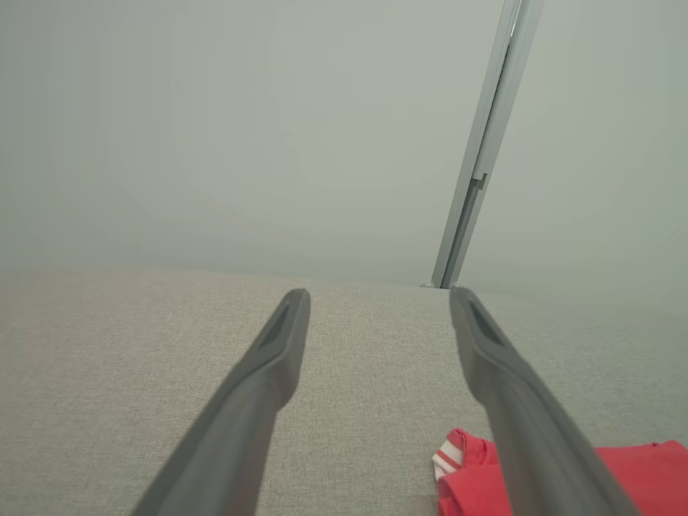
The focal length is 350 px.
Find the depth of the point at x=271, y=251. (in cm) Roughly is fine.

75 centimetres

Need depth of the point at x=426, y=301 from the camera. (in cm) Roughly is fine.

45 centimetres

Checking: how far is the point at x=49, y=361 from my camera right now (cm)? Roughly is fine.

29 centimetres

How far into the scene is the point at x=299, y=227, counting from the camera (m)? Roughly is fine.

0.73 metres

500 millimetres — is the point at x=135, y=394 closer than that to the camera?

Yes

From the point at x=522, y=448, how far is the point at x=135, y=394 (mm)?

283 millimetres

